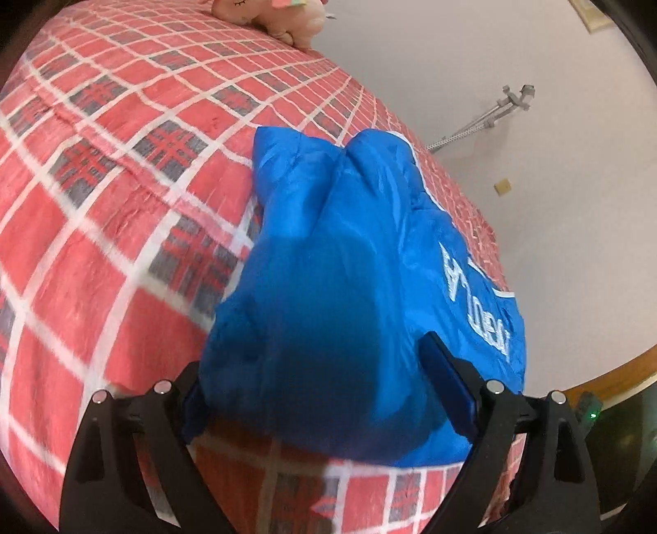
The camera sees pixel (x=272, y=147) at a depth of 5.0 in.
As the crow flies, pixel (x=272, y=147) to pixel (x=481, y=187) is 54.1 in.
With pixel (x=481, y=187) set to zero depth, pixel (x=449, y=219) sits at -35.4 in.
